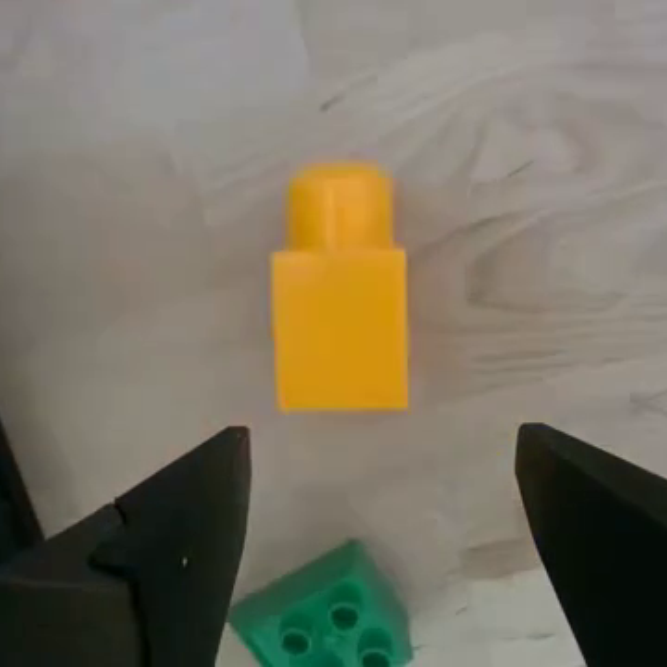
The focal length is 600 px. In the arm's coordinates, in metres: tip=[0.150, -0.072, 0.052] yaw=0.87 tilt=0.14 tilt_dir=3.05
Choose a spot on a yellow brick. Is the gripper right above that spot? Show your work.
Yellow brick: at (341, 306)
Spot straight below the gripper: (377, 380)
Offset right in the picture ≈ -0.009 m
Offset up in the picture ≈ 0.019 m
Picture right, in the arm's axes = (cos(yaw), sin(yaw)) = (cos(0.87), sin(0.87)) = (0.645, 0.764)
Picture up, in the arm's axes = (-sin(yaw), cos(yaw)) = (-0.764, 0.645)
Move = offset right * picture right + offset up * picture up = -0.009 * (0.645, 0.764) + 0.019 * (-0.764, 0.645) = (-0.020, 0.005) m
New position = tip + move = (0.150, -0.072) + (-0.020, 0.005) = (0.130, -0.067) m
Distance to move = sqrt((-0.020)^2 + 0.005^2) = 0.021 m
Lined up (within 0.02 m)? 0.021 >= 0.02, so no
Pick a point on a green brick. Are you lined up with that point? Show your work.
Green brick: at (317, 614)
Spot straight below the gripper: (377, 380)
Offset right in the picture ≈ -0.017 m
Offset up in the picture ≈ -0.074 m
Picture right, in the arm's axes = (cos(yaw), sin(yaw)) = (cos(0.87), sin(0.87)) = (0.645, 0.764)
Picture up, in the arm's axes = (-sin(yaw), cos(yaw)) = (-0.764, 0.645)
Move = offset right * picture right + offset up * picture up = -0.017 * (0.645, 0.764) + (-0.074) * (-0.764, 0.645) = (0.046, -0.061) m
New position = tip + move = (0.150, -0.072) + (0.046, -0.061) = (0.196, -0.133) m
Distance to move = sqrt(0.046^2 + (-0.061)^2) = 0.076 m
Lined up (within 0.02 m)? 0.076 >= 0.02, so no
